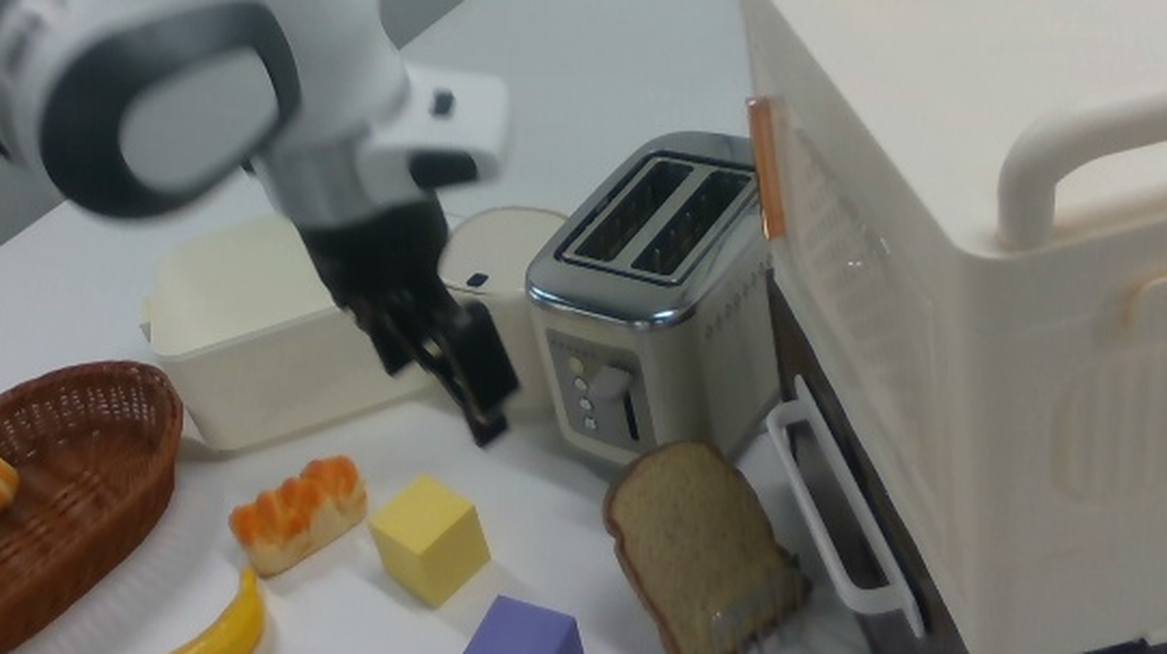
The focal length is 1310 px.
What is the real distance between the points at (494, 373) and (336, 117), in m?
0.180
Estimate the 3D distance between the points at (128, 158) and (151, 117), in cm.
1.9
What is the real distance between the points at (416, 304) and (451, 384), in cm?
5.0
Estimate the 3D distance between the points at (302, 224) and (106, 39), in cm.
16.7
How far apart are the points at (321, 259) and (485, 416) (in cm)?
12.7
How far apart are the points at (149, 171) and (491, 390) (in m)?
0.230
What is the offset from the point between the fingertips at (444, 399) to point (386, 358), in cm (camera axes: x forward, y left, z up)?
2.1, 3.5, 2.1
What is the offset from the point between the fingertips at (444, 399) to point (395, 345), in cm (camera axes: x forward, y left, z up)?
2.2, 3.0, 2.9
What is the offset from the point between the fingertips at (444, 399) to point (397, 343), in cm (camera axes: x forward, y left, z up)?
2.2, 2.9, 3.0
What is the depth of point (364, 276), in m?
0.656
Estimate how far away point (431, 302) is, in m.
0.676
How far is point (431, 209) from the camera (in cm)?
66.2
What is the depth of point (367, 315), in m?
0.733
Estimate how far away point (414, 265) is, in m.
0.661
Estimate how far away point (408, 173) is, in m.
0.615
